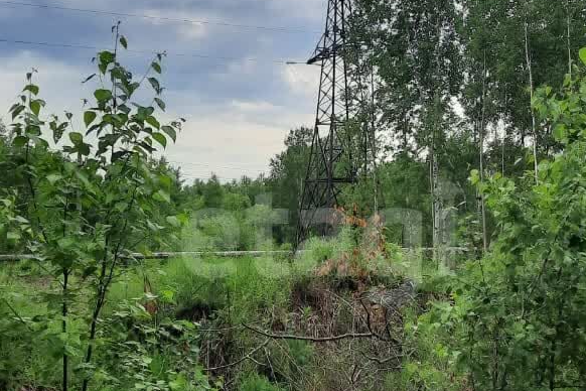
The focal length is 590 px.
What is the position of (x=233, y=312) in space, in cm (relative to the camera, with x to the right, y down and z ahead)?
(-63, 125, 625)

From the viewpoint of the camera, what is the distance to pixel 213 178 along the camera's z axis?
160 feet

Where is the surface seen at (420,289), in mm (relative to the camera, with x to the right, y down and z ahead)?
(1594, 1177, 7291)

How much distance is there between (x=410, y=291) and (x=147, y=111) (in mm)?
4770

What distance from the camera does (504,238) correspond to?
12.0ft

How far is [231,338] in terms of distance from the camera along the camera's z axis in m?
5.96

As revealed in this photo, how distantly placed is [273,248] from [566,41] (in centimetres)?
1585

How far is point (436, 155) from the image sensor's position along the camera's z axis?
21.4 m

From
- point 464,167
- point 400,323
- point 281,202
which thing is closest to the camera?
point 400,323

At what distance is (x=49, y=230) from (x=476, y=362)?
269 cm

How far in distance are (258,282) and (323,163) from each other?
43.7ft

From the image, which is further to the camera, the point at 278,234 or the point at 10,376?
the point at 278,234

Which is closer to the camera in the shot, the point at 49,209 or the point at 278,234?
the point at 49,209

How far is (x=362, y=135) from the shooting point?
2440 cm

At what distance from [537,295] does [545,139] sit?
1871 centimetres

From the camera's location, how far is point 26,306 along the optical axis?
15.9 ft

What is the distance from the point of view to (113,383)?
3762 millimetres

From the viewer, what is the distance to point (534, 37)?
67.4ft

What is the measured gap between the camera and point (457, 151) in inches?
850

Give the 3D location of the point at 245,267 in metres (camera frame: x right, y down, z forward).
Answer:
(-0.55, 0.84, 6.90)

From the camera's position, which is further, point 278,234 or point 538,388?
point 278,234

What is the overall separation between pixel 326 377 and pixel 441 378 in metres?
1.33

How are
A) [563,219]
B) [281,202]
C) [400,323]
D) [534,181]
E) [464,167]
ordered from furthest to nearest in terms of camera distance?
[281,202]
[464,167]
[400,323]
[534,181]
[563,219]
